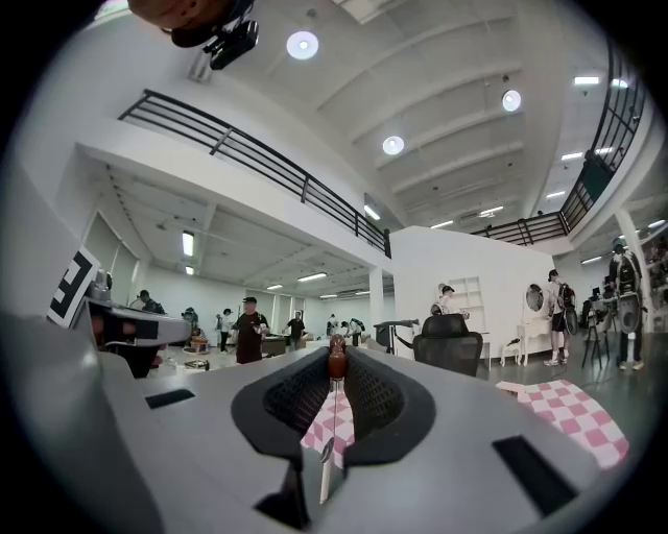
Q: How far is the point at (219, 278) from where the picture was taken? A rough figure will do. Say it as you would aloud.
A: Nineteen feet.
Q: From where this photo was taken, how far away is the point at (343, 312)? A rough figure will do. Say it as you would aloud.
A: Twenty-six feet.
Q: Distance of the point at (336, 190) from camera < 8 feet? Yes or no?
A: No.
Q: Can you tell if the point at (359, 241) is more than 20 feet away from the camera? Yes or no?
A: No.
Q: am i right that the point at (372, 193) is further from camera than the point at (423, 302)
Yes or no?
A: Yes.
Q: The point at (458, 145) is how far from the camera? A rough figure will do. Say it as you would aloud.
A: Twelve feet.
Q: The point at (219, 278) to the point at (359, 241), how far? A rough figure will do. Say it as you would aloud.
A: Twenty feet.
